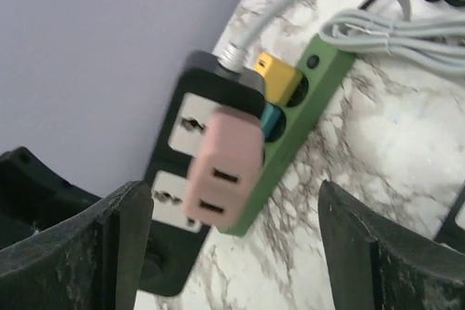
In a depth visualization where nearer surfaces are drawn brighter, which would appear brighter, the pink plug at (223, 171) or the yellow plug at (281, 76)?
the pink plug

If each object's y is its pixel distance from the top edge of the image, which is nearer zero, the pink plug at (223, 171) or the yellow plug at (281, 76)?
the yellow plug

Starting at the camera, which would the arm touch after the longer straight move, the green power strip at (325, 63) or the pink plug at (223, 171)?
the green power strip

If the pink plug at (223, 171) and the green power strip were swept rightward together in the camera's view, which of the pink plug at (223, 171) or the green power strip would be at the back, liable to be bumped from behind?
the pink plug

If I'm facing the camera, should I look to my left or right of the green power strip to find the pink plug at (223, 171)?
right

If the yellow plug at (281, 76) were slid right in the camera's view with the gripper held still, would the two get closer?
no

